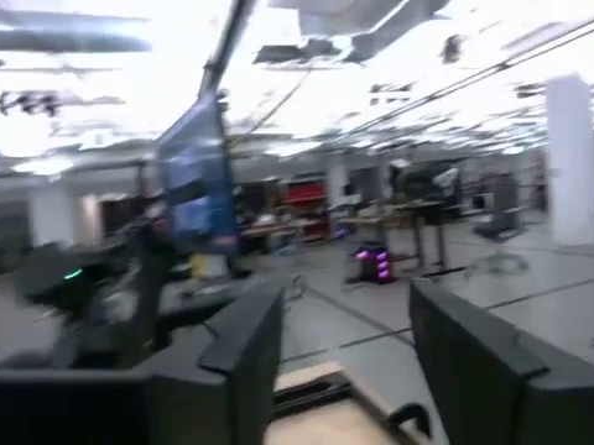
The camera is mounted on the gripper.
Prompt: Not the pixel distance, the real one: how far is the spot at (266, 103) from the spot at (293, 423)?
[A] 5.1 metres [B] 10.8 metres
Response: A

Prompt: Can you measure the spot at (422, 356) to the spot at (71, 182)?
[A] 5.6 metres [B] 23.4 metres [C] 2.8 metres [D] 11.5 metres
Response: A

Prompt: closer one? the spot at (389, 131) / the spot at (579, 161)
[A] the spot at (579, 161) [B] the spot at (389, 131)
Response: A

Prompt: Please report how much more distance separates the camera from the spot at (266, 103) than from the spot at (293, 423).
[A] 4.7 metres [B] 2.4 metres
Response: A

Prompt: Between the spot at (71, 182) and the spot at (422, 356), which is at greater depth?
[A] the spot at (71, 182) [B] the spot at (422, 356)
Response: A

